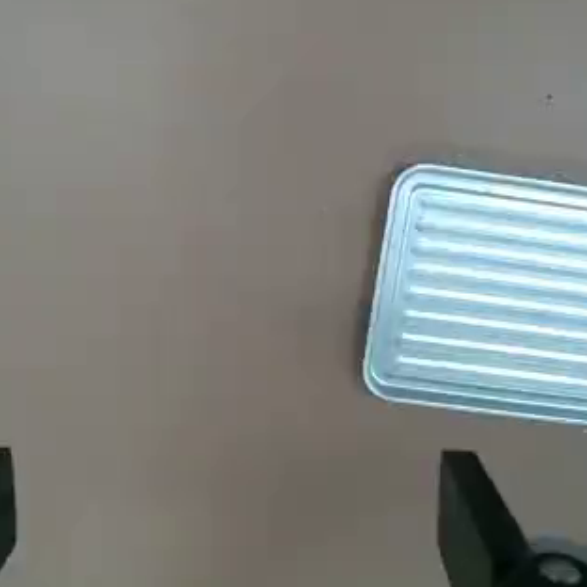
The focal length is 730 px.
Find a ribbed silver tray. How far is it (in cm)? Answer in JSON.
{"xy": [527, 303], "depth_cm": 61.2}
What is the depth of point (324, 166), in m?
0.594
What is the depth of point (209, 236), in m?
0.598
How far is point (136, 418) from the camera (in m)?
0.616
